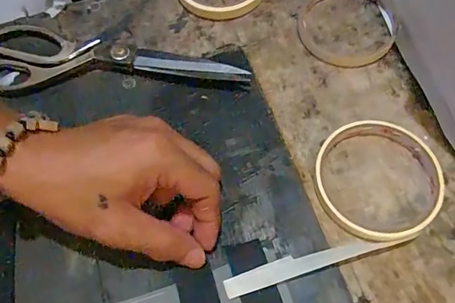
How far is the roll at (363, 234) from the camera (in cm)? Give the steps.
Edges: (224, 281), (440, 210)
True size: about 16.0 cm
Apparent size = sqrt((440 - 224)^2 + (281 - 210)^2) = 227 px
Focal length: about 410 px
Depth = focal length * true size / apparent size = 410 * 16.0 / 227 = 28.9 cm
